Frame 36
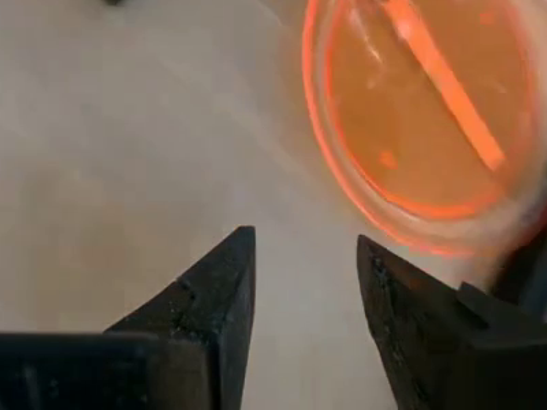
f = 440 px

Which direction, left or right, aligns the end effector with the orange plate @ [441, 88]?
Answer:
Right
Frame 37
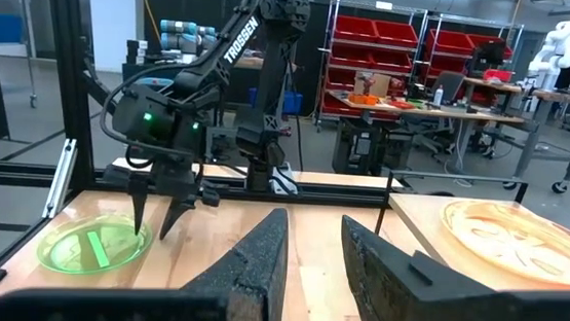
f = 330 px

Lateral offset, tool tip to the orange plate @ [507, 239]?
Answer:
Right by 10 inches
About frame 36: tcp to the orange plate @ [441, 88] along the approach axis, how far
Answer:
5 inches
